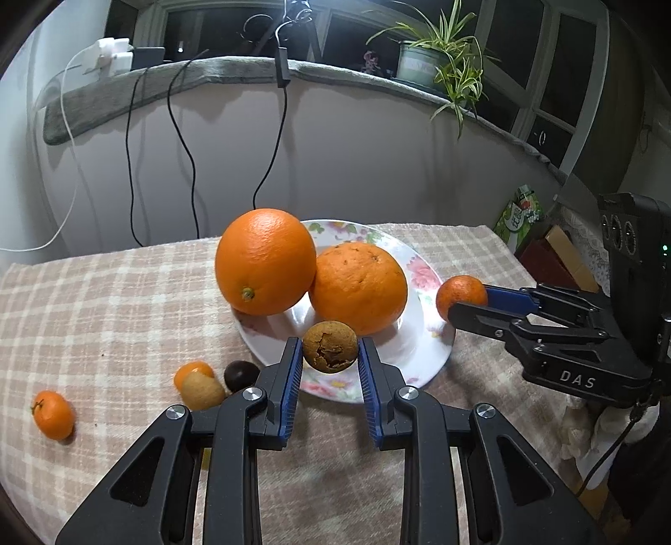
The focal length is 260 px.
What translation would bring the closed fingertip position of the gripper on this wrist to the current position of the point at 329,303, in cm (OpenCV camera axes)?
(-0.1, -1.9, 3.3)

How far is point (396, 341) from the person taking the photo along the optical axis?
0.20 metres

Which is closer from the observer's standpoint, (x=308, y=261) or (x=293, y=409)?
(x=293, y=409)

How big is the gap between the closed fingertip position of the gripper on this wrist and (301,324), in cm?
7.0

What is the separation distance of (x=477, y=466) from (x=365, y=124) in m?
0.47

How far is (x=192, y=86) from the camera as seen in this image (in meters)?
0.24

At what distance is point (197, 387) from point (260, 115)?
1.241ft

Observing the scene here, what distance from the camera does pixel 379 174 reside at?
1.579 feet

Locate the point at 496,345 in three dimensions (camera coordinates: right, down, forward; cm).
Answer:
(17.3, 6.9, 22.2)

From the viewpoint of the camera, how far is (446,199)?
588 mm

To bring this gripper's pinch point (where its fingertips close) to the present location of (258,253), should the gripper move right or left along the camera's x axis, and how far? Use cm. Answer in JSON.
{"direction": "left", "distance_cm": 3.8}

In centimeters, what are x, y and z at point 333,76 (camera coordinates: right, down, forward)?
(0.4, -31.3, 31.0)

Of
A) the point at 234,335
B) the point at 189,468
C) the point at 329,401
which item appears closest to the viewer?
the point at 189,468

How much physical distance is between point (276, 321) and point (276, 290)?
52mm

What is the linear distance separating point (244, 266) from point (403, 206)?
1.661 feet

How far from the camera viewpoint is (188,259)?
0.23m

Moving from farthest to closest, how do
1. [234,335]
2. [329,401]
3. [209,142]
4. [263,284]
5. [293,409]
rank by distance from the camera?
[209,142]
[234,335]
[329,401]
[263,284]
[293,409]

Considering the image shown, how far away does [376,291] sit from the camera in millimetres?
161

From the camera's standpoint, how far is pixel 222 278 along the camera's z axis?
136mm

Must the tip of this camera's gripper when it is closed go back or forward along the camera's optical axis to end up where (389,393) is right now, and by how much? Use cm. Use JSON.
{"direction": "back", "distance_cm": 5.2}

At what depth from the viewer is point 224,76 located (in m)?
0.25

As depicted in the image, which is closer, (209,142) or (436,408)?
(436,408)

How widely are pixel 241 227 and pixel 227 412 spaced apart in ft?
0.34

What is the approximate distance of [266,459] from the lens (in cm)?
12.6

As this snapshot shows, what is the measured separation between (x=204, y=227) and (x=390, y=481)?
1.555ft

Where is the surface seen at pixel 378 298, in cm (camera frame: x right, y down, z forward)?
(3.0, 1.3, 16.2)

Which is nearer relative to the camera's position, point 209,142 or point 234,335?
point 234,335
